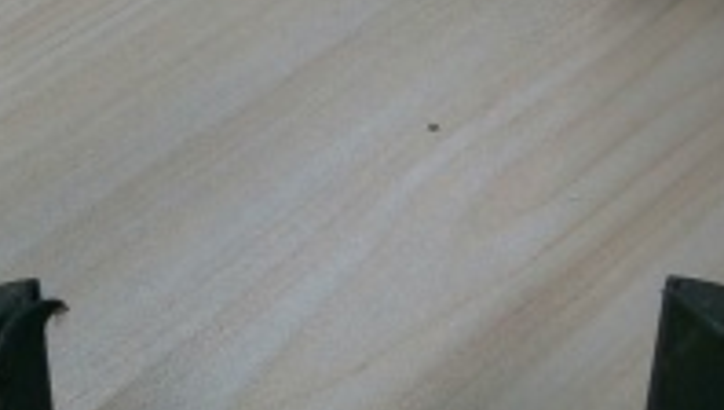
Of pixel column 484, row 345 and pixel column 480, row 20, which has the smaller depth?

pixel column 484, row 345

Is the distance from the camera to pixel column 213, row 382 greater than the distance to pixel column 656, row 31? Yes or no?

no

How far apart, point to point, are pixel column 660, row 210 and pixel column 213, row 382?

8.3 cm

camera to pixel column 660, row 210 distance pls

14.4 cm

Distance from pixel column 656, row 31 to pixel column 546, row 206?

5.1 cm

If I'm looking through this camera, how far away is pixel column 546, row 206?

14.1 cm

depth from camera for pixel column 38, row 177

13.0 cm

